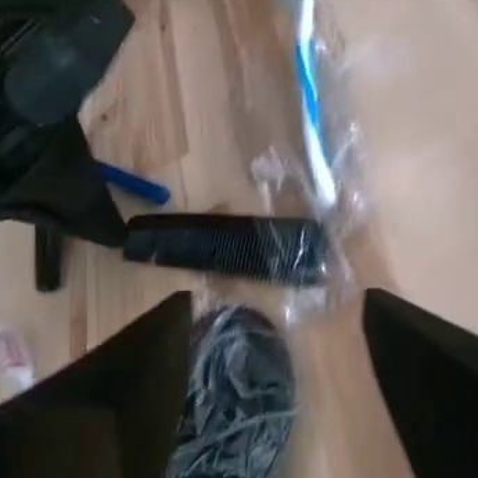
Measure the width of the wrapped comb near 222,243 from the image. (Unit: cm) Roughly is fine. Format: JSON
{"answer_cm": 3}

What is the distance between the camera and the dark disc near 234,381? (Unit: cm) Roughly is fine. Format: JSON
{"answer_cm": 17}

